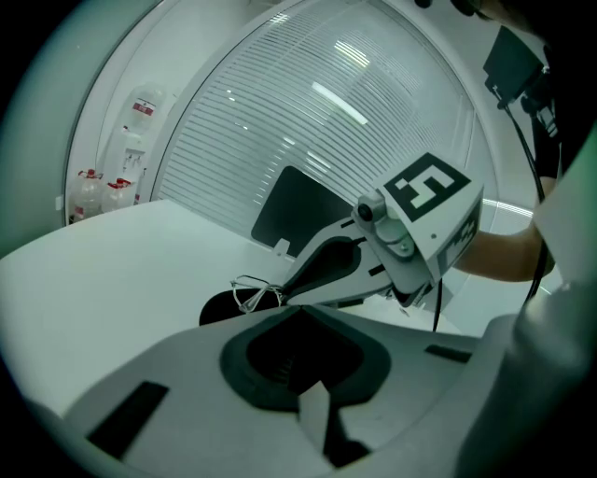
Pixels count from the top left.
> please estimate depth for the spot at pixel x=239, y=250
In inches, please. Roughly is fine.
14 in.
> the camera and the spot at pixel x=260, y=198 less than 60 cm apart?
Yes.
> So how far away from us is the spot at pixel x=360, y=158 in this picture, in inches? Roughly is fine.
16 in.
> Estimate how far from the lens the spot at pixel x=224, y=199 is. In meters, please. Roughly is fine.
0.39 m.
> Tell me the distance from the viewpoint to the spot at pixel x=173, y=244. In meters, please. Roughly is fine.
0.23 m.
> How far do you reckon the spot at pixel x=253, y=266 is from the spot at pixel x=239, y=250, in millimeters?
66 mm.
